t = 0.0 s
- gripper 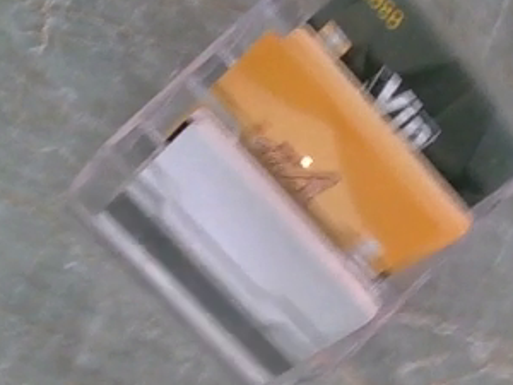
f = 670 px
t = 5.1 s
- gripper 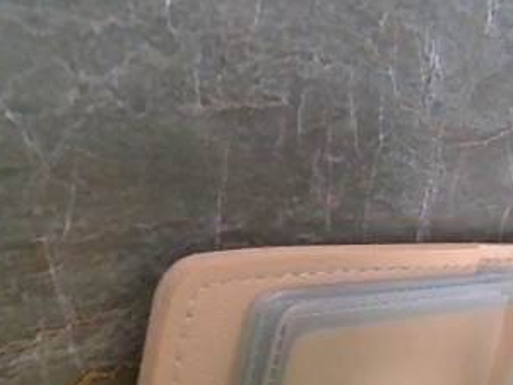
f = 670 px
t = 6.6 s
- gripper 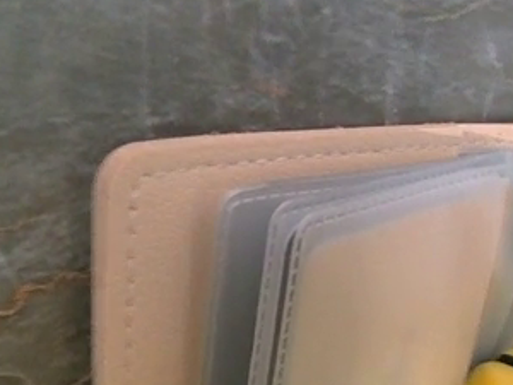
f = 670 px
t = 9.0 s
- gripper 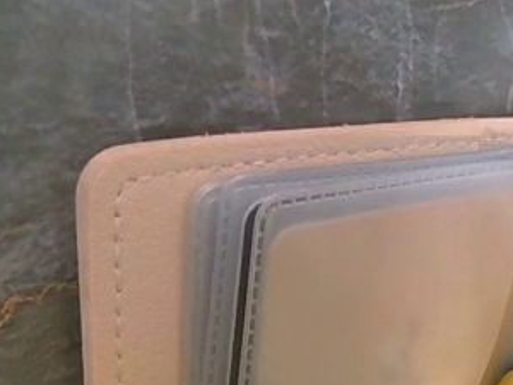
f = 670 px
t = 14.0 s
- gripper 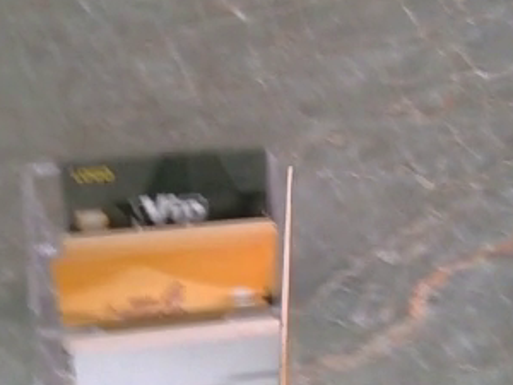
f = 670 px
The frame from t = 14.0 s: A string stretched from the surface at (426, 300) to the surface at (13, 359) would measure 8 inches.
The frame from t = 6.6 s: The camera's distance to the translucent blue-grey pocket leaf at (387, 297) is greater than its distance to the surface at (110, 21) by 1 inch.
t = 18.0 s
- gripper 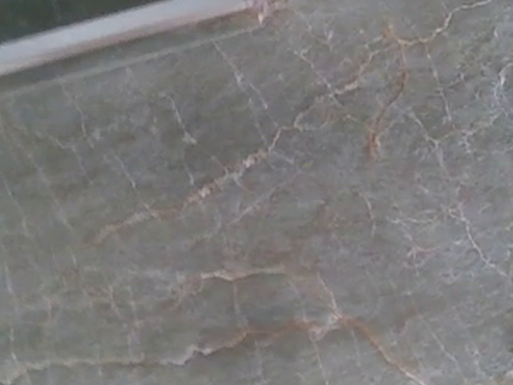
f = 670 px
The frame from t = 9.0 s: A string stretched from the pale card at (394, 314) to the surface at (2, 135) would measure 2 inches.
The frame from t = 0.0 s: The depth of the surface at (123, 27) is 10 inches.
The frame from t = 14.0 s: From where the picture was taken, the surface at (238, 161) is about 11 inches away.
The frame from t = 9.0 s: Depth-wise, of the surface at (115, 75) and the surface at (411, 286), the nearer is the surface at (115, 75).
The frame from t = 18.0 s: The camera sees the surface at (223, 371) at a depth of 8 inches.
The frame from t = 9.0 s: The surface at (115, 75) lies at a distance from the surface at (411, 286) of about 2 inches.
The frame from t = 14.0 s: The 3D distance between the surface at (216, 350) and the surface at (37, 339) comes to 4 inches.
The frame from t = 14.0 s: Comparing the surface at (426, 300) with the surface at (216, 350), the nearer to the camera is the surface at (216, 350).
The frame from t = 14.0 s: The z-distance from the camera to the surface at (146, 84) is 15 inches.
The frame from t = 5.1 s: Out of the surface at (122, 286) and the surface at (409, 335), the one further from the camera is the surface at (409, 335).
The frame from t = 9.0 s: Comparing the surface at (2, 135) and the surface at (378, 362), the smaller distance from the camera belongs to the surface at (2, 135).
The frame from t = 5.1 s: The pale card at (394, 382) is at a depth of 4 inches.
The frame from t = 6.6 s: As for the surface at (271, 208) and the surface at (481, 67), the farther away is the surface at (481, 67).
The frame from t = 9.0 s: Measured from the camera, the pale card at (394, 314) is 4 inches away.
